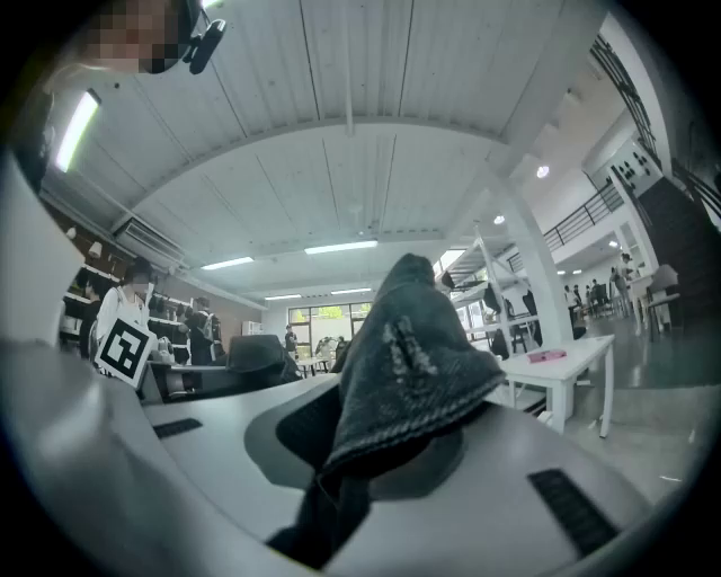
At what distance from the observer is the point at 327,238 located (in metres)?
2.973

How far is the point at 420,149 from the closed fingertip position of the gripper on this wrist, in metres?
2.208

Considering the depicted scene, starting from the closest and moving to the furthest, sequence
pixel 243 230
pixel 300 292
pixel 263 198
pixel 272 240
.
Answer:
pixel 263 198
pixel 243 230
pixel 272 240
pixel 300 292

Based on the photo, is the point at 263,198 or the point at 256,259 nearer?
the point at 263,198

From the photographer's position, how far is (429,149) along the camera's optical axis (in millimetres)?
1486

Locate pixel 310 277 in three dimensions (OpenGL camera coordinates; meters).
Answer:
(-1.485, 0.332, -4.557)

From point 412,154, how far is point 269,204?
194.7cm

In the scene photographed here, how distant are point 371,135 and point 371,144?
0.105m

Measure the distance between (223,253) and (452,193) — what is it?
4.303m

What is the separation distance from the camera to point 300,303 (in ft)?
17.165

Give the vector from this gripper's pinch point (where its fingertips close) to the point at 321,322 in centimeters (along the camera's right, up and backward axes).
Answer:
(-132.2, -99.0, -506.6)

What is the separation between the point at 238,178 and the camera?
5.031 ft

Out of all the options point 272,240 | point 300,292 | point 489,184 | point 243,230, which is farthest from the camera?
point 300,292

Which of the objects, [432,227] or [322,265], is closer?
[432,227]

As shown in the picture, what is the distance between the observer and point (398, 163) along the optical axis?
1684 millimetres

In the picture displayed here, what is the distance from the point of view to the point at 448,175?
1821mm

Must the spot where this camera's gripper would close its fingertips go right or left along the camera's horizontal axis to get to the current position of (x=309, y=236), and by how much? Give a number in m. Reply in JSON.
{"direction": "left", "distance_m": 0.963}

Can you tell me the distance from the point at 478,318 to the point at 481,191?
5367 mm

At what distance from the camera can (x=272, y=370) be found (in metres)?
0.210

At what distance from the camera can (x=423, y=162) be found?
1667mm

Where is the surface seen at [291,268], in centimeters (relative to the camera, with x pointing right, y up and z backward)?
(-178.3, 51.5, -394.2)

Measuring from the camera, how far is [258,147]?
1254 mm

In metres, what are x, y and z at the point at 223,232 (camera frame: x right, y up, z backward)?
(-2.421, 0.986, -2.346)

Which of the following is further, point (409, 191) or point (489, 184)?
point (409, 191)

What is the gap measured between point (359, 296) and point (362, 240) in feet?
9.249

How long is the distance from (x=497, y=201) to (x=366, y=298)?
4.177m

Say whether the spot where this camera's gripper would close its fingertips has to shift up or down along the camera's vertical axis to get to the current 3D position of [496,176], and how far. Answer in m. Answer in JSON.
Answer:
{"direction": "up", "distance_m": 1.358}
